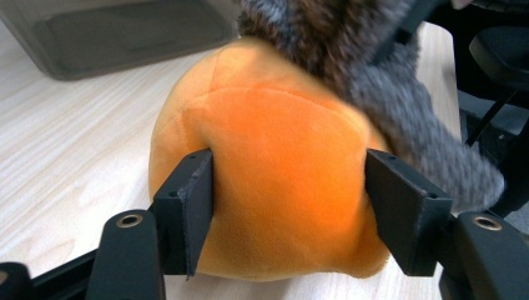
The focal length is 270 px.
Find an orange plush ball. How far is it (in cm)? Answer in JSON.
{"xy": [248, 109], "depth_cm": 8.3}
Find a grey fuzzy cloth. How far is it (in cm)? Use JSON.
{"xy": [327, 34], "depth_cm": 9.0}
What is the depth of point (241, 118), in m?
0.083
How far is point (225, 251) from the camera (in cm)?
9.3
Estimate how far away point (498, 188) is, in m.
0.111
